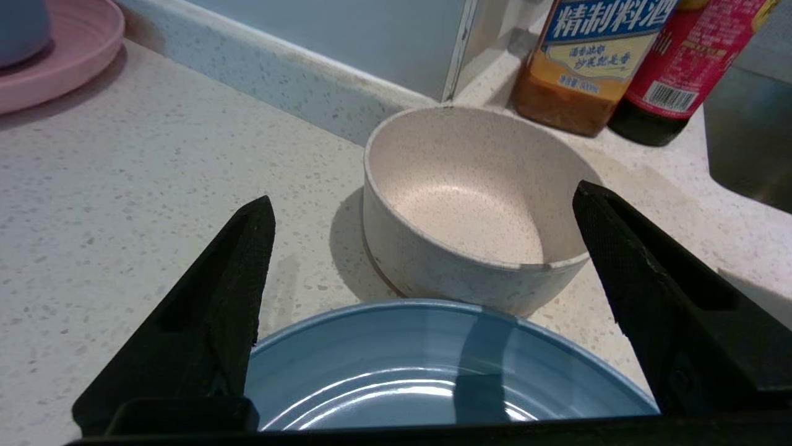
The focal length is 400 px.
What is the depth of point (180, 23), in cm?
29.0
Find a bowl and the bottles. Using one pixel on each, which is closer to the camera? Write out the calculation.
Bowl: pixel (471, 210), depth ~ 23.4 cm
Bottles: pixel (594, 56), depth ~ 28.2 cm
Depths: 23.4 < 28.2
Closer: bowl
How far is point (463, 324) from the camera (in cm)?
15.7
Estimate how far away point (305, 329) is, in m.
0.142
